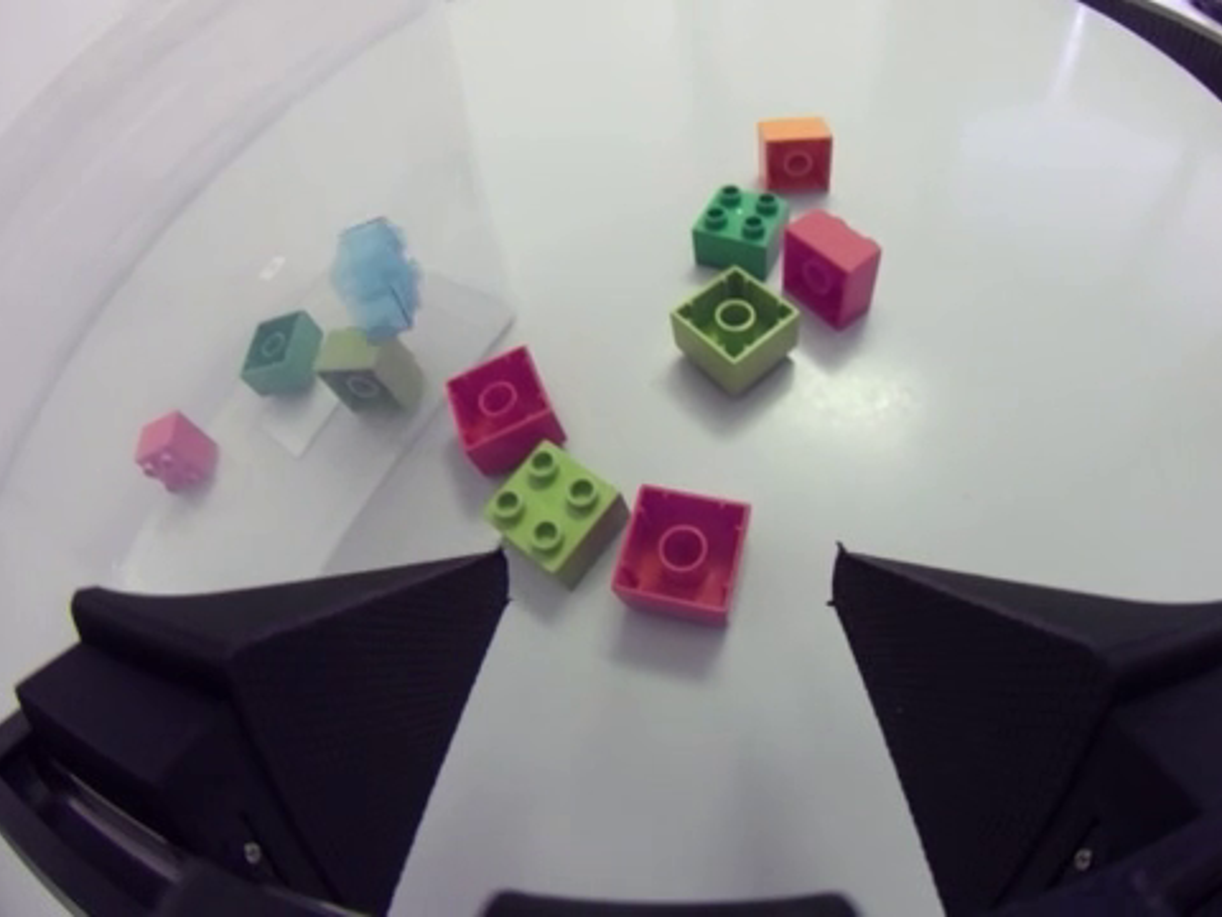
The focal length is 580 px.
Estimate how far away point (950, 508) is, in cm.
17.0
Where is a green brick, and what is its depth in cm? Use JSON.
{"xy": [558, 513], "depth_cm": 16.5}
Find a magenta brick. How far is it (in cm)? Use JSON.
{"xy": [683, 538], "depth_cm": 15.8}
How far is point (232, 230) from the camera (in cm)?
10.1
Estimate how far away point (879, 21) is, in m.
0.372
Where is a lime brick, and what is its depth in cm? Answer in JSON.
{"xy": [367, 370], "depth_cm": 16.9}
